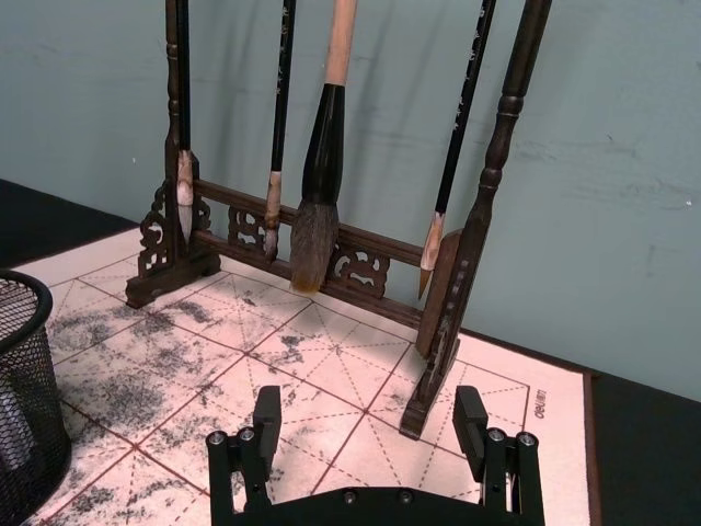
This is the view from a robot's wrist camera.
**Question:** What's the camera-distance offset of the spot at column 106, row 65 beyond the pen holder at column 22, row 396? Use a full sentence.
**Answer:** The front-to-back separation from the pen holder at column 22, row 396 back to the spot at column 106, row 65 is 11.8 inches.

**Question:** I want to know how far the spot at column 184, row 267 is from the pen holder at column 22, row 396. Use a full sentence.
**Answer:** The distance from the spot at column 184, row 267 to the pen holder at column 22, row 396 is 8.6 inches.

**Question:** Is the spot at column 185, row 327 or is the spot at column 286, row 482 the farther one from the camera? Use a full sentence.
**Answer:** Of the spot at column 185, row 327 and the spot at column 286, row 482, the one farther from the camera is the spot at column 185, row 327.

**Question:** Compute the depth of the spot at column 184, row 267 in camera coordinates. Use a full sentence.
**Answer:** The spot at column 184, row 267 appears at a camera distance of 15.6 inches.

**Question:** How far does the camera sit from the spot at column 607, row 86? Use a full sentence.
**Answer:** The camera is separated from the spot at column 607, row 86 by 12.4 inches.

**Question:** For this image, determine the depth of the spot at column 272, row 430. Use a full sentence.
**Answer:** Judging by eye, the spot at column 272, row 430 is 5.6 inches from the camera.

